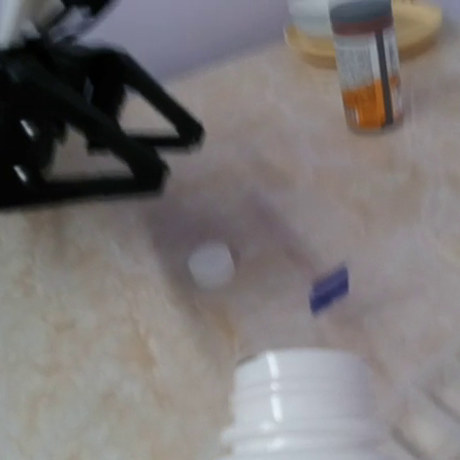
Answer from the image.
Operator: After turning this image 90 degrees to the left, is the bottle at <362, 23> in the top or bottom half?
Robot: top
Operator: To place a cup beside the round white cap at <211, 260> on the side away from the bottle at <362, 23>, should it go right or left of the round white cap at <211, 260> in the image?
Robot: left
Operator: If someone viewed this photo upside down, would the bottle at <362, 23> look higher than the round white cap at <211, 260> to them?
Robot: no
